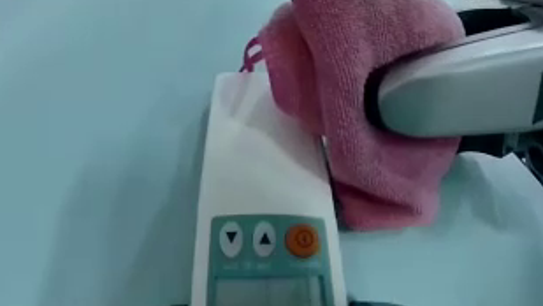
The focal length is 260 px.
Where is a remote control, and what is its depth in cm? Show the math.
Pixel: (266, 264)
Endpoints: (194, 243), (338, 240)
Size in the image = sqrt((338 - 194)^2 + (243 - 240)^2) = 144 px
Real size ≈ 5.7 cm
Distance from the camera = focal length * real size / size in the image = 260 * 5.7 / 144 = 10.3 cm
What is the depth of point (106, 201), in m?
0.119
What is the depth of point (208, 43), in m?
0.186
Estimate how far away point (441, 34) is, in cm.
9.4
